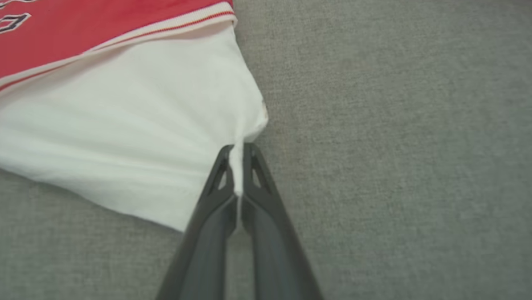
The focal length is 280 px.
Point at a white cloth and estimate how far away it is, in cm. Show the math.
Location: (112, 128)
Edges: (19, 174), (264, 108)
Size in pixels = √((264 - 19)² + (174 - 108)²) = 254 px
True size ≈ 12.4 cm
Distance = focal length · true size / size in pixels = 280 · 12.4 / 254 = 13.7 cm
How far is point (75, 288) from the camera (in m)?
0.113
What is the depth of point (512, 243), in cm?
9.9
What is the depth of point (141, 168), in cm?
12.8
